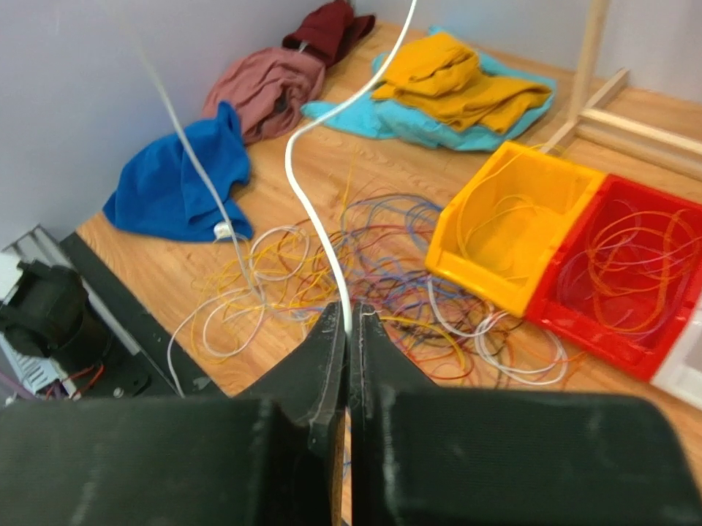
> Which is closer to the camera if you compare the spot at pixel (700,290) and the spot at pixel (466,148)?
The spot at pixel (700,290).
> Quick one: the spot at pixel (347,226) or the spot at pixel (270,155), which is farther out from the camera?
The spot at pixel (270,155).
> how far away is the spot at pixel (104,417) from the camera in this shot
About 0.033 m.
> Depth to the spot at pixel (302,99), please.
About 0.792 m.
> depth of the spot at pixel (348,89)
About 0.829 m.
